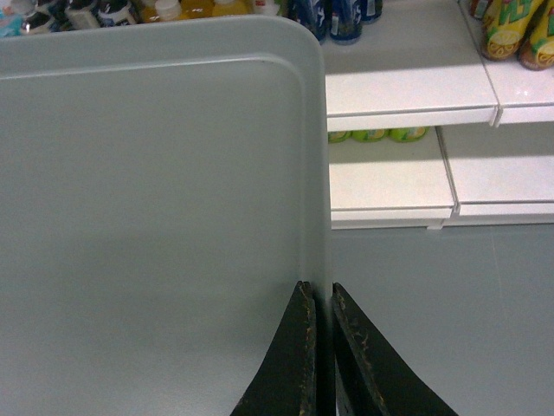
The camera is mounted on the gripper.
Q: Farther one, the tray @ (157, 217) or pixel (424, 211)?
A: Pixel (424, 211).
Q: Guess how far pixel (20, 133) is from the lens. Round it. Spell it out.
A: Fifteen centimetres.
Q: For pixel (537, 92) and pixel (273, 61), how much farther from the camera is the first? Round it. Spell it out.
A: Forty-eight centimetres.
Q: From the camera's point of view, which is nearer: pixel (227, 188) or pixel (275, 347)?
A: Pixel (275, 347).
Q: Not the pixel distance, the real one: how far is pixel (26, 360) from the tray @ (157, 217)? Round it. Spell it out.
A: Six centimetres.
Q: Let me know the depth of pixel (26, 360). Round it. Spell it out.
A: Eleven centimetres.
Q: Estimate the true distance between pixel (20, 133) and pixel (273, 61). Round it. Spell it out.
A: Twelve centimetres.
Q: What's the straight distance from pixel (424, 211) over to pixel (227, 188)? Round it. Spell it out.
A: Eighty-one centimetres.
